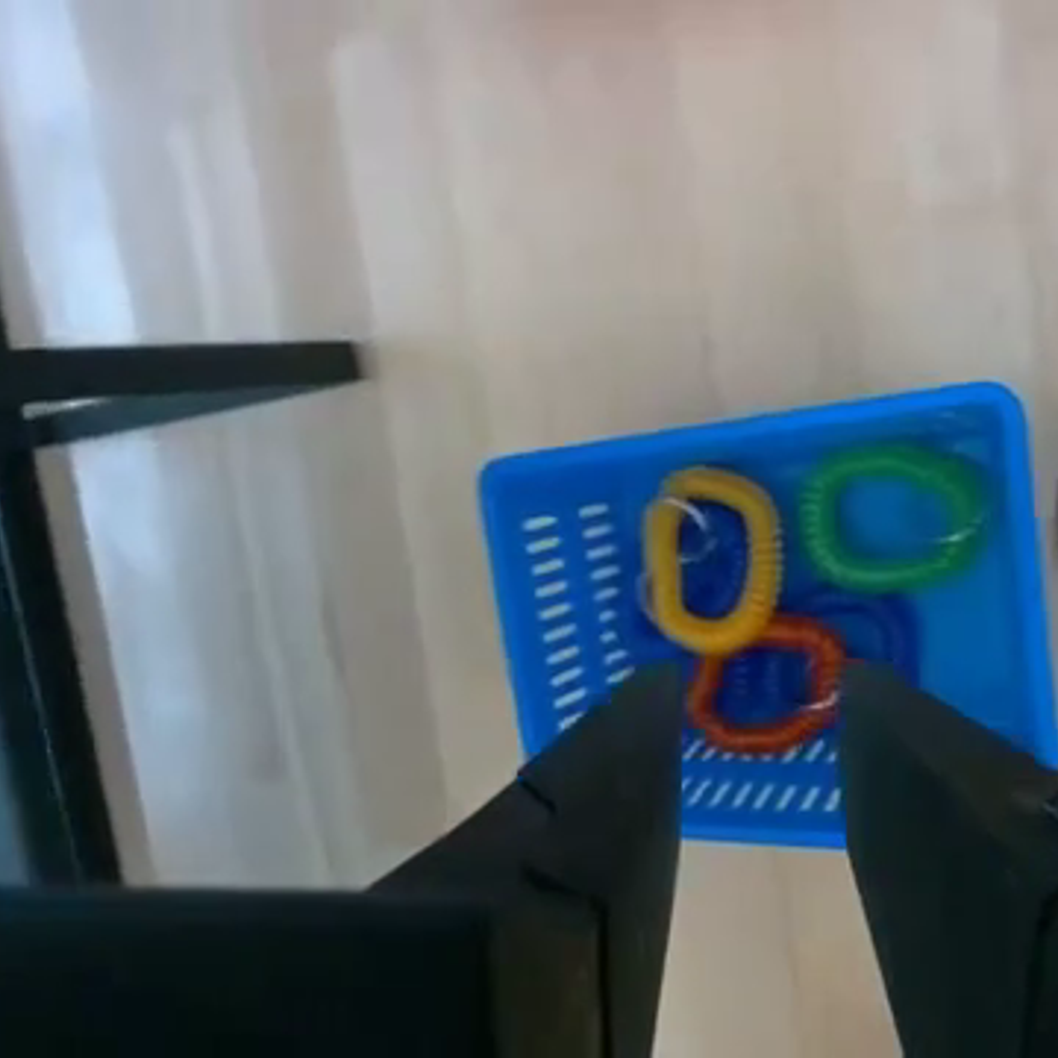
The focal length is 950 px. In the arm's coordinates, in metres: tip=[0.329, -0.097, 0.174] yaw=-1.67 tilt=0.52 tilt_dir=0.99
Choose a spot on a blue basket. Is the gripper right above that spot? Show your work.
Blue basket: at (562, 495)
Spot straight below the gripper: (989, 539)
Error right in the picture ≈ -0.124 m
Error up in the picture ≈ 0.011 m
Picture right, in the arm's axes = (cos(yaw), sin(yaw)) = (cos(-1.67), sin(-1.67)) = (-0.099, -0.995)
Picture up, in the arm's axes = (-sin(yaw), cos(yaw)) = (0.995, -0.099)
Move = error right * picture right + error up * picture up = -0.124 * (-0.099, -0.995) + 0.011 * (0.995, -0.099) = (0.023, 0.122) m
Target = tip + move = (0.329, -0.097) + (0.023, 0.122) = (0.352, 0.025) m
Distance to move = sqrt(0.023^2 + 0.122^2) = 0.124 m
Lined up (within 0.02 m)? 0.124 >= 0.02, so no
